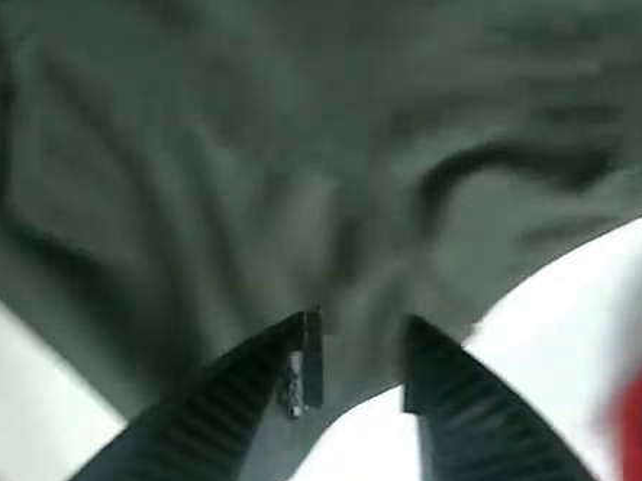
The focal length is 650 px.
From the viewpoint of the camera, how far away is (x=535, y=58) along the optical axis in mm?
159

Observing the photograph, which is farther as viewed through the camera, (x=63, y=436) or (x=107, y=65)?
(x=63, y=436)

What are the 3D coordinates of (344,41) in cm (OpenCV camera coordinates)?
(0.6, -4.8, 15.8)

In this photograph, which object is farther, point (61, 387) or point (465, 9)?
point (61, 387)

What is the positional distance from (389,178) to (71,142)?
8.0 centimetres

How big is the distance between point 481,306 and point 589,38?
0.075m

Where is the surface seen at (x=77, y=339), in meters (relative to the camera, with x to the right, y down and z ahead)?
(-0.067, 0.027, 0.185)

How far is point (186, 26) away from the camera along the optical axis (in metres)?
0.157

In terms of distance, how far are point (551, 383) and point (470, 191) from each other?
6.5cm

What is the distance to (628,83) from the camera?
160 mm

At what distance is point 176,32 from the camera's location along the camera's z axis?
15.8 centimetres

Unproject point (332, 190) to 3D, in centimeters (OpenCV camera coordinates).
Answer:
(0.3, -1.3, 17.0)

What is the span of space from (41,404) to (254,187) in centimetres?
8.9

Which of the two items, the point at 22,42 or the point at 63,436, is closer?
the point at 22,42

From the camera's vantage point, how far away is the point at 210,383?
11.1 centimetres

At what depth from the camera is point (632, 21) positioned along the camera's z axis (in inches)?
6.13

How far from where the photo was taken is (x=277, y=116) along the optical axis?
0.538 feet

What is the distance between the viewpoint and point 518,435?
0.093 metres

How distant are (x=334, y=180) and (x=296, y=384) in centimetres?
6.4

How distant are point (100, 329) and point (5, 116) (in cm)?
6.0

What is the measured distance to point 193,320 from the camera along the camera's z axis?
0.183 m
